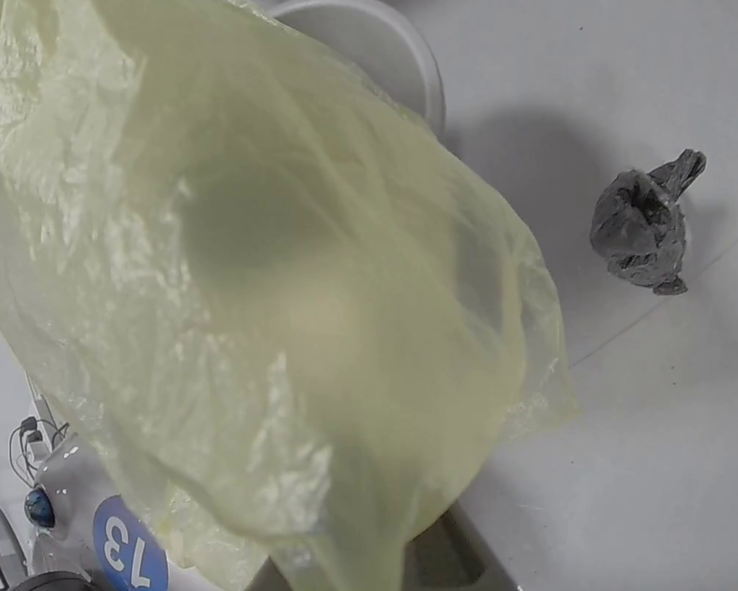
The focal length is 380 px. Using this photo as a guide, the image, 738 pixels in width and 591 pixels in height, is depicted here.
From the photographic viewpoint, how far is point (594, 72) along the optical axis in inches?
14.30

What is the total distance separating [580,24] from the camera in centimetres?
36.8

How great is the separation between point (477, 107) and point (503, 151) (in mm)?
68

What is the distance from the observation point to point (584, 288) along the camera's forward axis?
0.37m

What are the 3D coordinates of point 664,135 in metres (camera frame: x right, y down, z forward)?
(0.332, -0.169, 0.333)

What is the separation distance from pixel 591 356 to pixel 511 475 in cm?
15.2

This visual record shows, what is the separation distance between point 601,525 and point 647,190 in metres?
0.35

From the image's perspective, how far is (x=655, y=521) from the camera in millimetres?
322

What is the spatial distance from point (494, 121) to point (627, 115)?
0.516ft

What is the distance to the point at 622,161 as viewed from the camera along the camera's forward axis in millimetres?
353

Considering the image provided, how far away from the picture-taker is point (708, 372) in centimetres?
31.1

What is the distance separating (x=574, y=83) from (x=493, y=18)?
14.8 cm

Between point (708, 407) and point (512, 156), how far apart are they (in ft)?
1.15

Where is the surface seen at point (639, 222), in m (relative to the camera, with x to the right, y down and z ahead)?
(0.174, -0.043, 0.211)

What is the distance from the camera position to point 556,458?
0.37 metres

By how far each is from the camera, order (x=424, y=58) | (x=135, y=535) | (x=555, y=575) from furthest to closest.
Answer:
(x=555, y=575) → (x=135, y=535) → (x=424, y=58)

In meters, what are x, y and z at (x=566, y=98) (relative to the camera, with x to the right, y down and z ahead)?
(0.232, -0.225, 0.377)

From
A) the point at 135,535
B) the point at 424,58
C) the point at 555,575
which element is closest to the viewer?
the point at 424,58

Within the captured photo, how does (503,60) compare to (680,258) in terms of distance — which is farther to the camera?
(503,60)

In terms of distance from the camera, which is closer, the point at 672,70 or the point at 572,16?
the point at 672,70

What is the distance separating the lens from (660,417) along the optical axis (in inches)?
12.96

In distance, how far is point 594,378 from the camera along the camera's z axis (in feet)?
1.18

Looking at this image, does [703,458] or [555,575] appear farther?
[555,575]
